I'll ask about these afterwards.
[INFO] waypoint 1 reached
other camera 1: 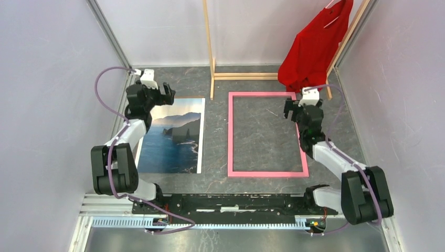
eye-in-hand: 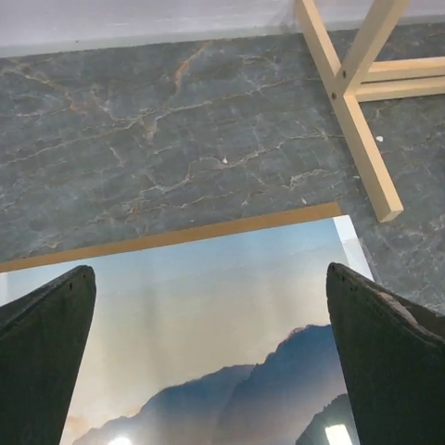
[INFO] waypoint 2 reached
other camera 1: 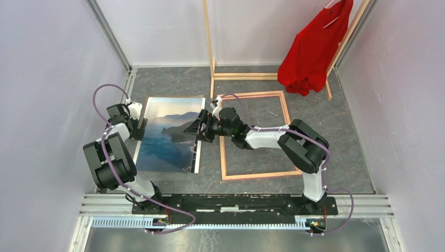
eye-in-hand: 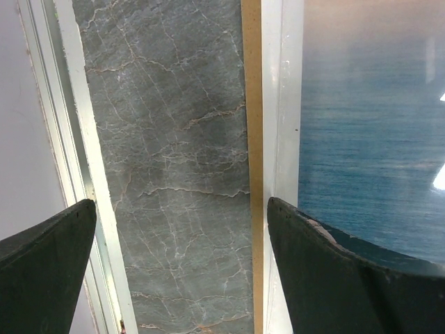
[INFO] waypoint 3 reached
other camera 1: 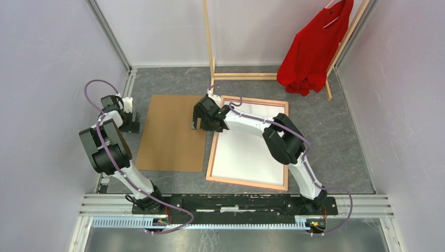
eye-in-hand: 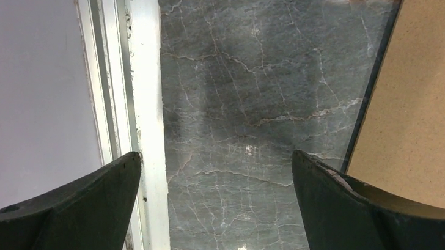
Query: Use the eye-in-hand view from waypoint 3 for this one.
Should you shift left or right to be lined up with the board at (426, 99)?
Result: right
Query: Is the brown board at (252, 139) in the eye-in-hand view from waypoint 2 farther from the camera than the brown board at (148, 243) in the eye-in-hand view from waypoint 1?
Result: No
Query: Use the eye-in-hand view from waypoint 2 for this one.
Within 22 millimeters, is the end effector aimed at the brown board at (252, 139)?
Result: No
